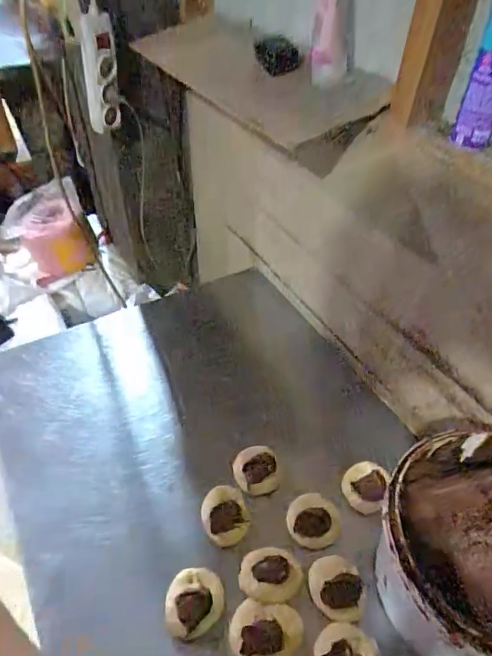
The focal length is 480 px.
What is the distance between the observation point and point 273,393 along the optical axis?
0.902 meters

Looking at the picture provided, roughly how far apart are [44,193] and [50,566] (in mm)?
935

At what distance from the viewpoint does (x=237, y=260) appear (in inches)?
53.72

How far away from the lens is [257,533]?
0.620 meters

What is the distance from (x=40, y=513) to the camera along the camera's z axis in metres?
0.647

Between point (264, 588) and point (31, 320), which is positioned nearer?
point (264, 588)

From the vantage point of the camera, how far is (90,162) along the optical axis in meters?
1.311

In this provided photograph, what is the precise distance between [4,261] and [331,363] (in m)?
1.040

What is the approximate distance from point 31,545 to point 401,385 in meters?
0.568

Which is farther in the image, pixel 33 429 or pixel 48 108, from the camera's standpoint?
pixel 48 108

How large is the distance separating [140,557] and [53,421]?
264 mm

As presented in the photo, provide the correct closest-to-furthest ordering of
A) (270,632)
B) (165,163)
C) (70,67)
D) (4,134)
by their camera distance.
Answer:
1. (270,632)
2. (70,67)
3. (165,163)
4. (4,134)

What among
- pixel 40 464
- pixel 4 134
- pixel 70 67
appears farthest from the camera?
pixel 4 134

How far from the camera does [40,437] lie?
2.403ft

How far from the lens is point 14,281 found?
3.927 feet

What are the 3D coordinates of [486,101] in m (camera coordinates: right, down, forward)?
(0.248, -0.234, 0.492)

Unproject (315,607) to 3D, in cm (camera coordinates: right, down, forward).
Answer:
(8.0, 32.3, 55.1)

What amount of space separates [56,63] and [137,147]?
9.48 inches

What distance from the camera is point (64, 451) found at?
2.354 feet

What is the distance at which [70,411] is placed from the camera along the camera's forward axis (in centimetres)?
75.5

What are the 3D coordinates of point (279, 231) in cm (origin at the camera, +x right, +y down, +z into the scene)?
(8.5, -24.8, 121.6)

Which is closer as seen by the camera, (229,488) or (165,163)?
(229,488)

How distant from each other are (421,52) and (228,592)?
25.87 inches
